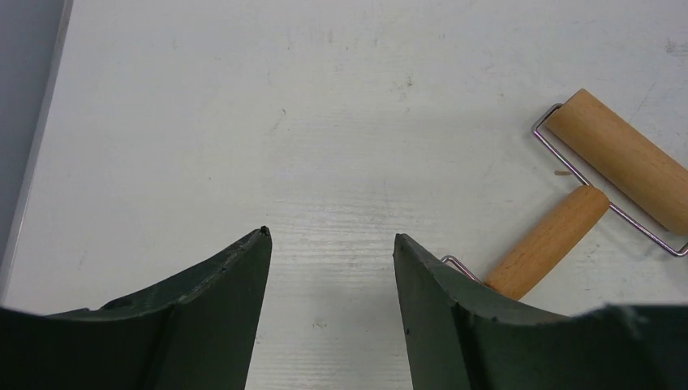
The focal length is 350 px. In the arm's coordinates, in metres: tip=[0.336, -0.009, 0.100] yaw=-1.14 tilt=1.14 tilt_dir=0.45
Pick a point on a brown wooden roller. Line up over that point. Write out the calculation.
Brown wooden roller: at (560, 231)
Where the gripper would land: (343, 259)
Offset right in the picture ≈ 0.131 m
Offset up in the picture ≈ 0.014 m
Picture right, in the arm's axes = (cos(yaw), sin(yaw)) = (cos(-1.14), sin(-1.14)) = (0.418, -0.909)
Picture up, in the arm's axes = (-sin(yaw), cos(yaw)) = (0.909, 0.418)
Move = offset right · picture right + offset up · picture up = 0.131 · (0.418, -0.909) + 0.014 · (0.909, 0.418) = (0.067, -0.113) m
New position = tip + move = (0.336, -0.009) + (0.067, -0.113) = (0.403, -0.122) m
Length of the move = √(0.067² + (-0.113)²) = 0.131 m
Lined up to begin with (within 0.02 m)? 0.131 ≥ 0.02, so no
